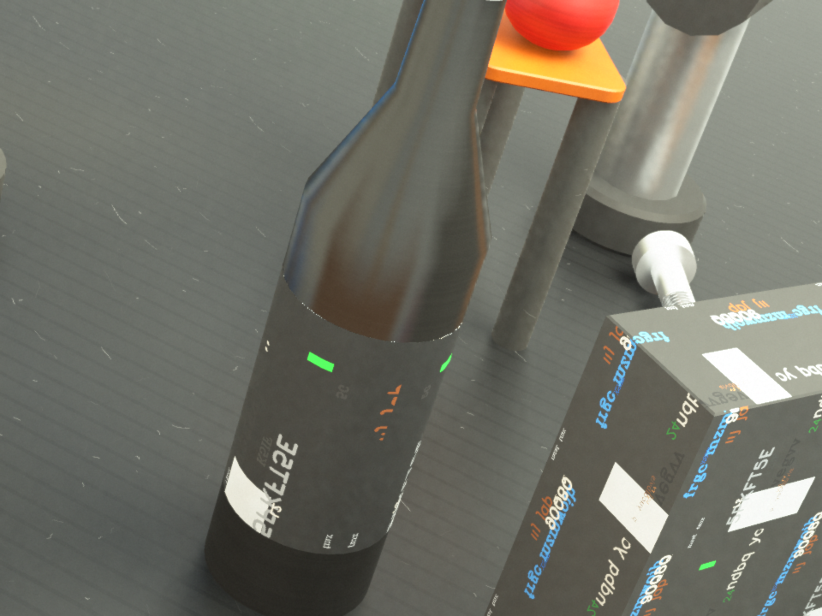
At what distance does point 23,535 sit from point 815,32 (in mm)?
1073

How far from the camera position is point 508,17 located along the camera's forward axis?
876 mm

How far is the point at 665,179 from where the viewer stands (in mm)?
1082

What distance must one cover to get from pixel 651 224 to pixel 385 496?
429 millimetres

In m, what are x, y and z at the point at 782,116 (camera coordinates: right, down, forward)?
(0.302, -0.156, 1.371)

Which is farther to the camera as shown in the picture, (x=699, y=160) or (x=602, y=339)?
(x=699, y=160)

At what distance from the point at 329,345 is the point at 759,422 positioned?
16.5 cm

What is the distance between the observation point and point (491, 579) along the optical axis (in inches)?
30.79

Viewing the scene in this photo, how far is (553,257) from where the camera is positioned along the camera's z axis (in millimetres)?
924

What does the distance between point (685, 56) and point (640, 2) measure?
1.599 feet

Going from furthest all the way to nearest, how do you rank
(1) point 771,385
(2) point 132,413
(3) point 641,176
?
(3) point 641,176 > (2) point 132,413 > (1) point 771,385

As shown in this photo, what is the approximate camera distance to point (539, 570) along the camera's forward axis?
0.669 meters

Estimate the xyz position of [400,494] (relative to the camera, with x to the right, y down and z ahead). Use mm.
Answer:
(-5, 79, 715)

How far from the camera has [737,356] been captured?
622 millimetres

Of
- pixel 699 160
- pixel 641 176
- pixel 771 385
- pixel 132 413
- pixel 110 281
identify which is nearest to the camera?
pixel 771 385

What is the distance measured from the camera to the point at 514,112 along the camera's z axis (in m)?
1.037

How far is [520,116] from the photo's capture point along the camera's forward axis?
1227 millimetres

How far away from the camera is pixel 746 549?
0.660 metres

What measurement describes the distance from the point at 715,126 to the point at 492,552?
610mm

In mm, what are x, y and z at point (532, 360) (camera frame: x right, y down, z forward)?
(69, 30, 952)

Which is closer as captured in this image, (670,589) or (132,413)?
(670,589)

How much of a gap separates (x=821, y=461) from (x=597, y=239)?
0.447 metres

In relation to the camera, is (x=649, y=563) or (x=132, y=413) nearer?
(x=649, y=563)
